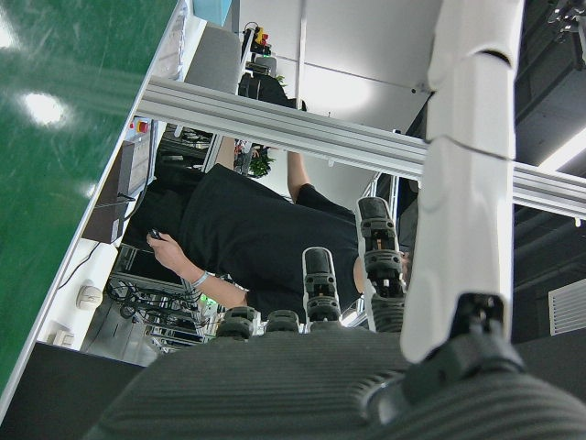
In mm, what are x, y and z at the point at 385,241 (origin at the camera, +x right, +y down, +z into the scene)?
(45, 9, 211)

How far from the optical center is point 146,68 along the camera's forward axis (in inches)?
16.20

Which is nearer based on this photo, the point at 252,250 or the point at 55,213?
the point at 55,213

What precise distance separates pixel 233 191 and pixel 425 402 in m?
1.346

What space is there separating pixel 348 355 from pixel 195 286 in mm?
1287

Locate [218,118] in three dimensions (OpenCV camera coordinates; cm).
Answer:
(-11.3, -15.5, 63.1)

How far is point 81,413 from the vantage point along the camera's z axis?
0.547 metres

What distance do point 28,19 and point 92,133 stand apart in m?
0.108

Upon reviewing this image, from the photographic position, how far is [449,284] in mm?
73

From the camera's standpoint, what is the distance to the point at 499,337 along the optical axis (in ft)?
0.224

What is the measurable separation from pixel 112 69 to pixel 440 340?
0.340 metres

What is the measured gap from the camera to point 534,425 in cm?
5.8

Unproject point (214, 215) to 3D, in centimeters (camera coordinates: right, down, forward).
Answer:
(-25.1, -2.3, 134.2)

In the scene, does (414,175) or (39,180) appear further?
(414,175)

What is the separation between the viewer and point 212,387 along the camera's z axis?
0.259ft

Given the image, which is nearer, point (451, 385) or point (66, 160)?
point (451, 385)

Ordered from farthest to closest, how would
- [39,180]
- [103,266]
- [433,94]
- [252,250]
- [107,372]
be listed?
[252,250], [103,266], [107,372], [39,180], [433,94]

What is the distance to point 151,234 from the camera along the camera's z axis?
1.340 metres

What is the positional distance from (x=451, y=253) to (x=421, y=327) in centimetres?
1.4

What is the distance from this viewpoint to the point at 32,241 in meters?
0.268

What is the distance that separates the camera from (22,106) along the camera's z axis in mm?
232

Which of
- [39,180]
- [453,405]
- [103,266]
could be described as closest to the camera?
[453,405]

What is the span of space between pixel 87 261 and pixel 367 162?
2.430 ft
